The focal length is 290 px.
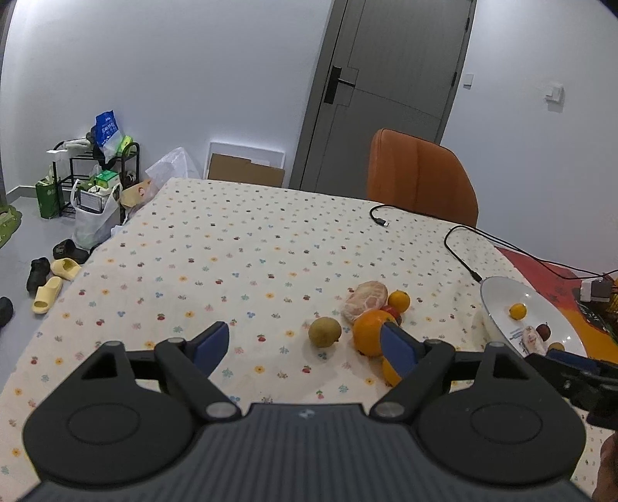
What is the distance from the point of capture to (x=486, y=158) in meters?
1.201

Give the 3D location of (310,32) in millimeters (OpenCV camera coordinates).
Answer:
(22, -1260, 1241)

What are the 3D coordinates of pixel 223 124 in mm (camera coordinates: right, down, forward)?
(-482, -776, 1498)

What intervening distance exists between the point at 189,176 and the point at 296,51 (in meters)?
0.927

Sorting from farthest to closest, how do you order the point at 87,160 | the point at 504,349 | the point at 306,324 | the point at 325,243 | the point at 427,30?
the point at 87,160
the point at 427,30
the point at 325,243
the point at 306,324
the point at 504,349

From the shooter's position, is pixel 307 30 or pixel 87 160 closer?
pixel 307 30

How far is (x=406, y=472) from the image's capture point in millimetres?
39

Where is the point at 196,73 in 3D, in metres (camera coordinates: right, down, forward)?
(-0.628, -1.049, 1.302)

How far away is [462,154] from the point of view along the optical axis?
140.5 cm

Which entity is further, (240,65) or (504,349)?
(240,65)

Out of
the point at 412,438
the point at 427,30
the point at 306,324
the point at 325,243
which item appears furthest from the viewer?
the point at 427,30

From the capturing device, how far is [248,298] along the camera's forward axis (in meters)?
0.268

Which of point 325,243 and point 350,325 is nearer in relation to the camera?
point 350,325

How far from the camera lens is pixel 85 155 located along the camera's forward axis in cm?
131.7

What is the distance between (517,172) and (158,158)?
6.440ft

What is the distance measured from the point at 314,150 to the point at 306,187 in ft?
0.777

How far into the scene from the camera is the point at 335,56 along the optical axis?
4.339 feet

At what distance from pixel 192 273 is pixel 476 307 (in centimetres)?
35.4

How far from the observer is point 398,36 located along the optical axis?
1.256 m

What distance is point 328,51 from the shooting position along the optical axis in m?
1.306

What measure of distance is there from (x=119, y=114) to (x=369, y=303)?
1.878m

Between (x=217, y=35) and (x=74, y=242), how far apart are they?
1.438 m

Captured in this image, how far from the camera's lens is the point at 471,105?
50.96 inches
